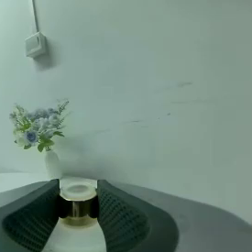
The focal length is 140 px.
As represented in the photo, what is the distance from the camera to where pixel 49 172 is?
51.5cm

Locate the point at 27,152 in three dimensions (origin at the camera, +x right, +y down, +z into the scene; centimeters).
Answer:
(-49.0, 15.3, 59.0)

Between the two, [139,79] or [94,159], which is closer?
[139,79]

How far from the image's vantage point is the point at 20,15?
0.457 m

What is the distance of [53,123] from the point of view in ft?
1.411

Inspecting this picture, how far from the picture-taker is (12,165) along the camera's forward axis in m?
0.621

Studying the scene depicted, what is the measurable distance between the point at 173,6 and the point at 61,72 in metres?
0.524

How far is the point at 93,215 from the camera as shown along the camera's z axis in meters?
0.102

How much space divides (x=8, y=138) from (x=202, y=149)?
0.930 m

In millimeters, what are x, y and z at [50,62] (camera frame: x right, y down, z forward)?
(-318, -279, 499)

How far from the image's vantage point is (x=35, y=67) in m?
0.507

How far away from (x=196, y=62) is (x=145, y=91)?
8.37 inches

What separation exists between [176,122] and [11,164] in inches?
34.51

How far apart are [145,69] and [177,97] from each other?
14.6 cm

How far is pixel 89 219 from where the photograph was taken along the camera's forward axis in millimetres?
101

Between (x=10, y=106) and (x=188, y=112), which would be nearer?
(x=188, y=112)

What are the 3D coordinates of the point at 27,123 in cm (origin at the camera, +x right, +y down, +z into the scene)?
(-34.7, -0.3, 40.8)

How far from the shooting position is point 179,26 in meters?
0.452

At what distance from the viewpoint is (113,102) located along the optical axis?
0.513 m

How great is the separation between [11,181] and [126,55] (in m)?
0.795

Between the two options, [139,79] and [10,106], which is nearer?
[139,79]
